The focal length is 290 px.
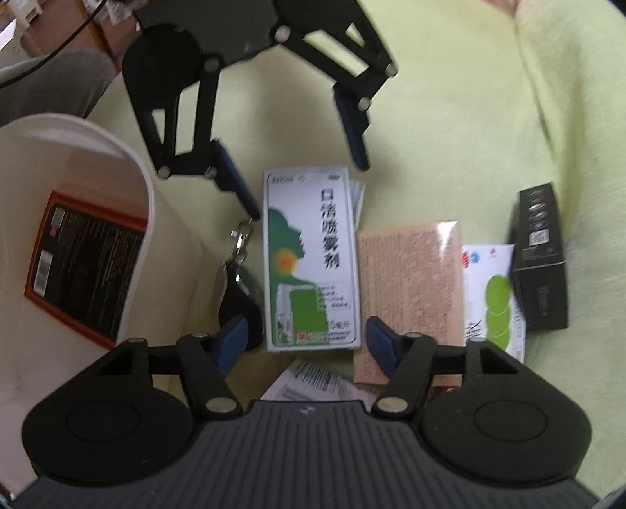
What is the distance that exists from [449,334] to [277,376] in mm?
139

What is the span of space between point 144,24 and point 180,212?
6.64 inches

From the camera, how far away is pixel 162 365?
3.27 inches

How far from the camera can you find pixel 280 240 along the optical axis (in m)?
0.181

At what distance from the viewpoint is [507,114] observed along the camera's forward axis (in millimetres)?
303

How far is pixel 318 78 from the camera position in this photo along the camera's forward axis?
0.282 metres

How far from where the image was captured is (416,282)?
182mm

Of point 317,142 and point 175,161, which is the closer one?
point 175,161

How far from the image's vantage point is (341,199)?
0.186m

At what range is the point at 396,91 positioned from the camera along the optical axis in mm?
289

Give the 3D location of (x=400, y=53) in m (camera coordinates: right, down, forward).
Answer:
(0.121, -0.252, 0.300)

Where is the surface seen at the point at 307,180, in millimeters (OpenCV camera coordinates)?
(1, -45, 186)

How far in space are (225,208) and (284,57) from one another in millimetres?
196

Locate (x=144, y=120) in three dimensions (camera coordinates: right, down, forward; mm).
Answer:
(-88, -70, 130)

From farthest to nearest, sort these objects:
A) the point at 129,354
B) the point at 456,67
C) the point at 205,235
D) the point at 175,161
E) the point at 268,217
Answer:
the point at 456,67
the point at 205,235
the point at 268,217
the point at 175,161
the point at 129,354

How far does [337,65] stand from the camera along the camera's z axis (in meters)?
0.138

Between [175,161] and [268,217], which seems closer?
[175,161]

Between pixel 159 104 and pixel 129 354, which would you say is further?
pixel 159 104

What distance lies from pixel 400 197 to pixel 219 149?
0.175 m

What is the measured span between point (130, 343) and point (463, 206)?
298 millimetres

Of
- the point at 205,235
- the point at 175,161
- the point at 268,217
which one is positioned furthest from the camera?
the point at 205,235

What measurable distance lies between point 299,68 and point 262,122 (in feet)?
0.287

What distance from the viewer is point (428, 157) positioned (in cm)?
27.5
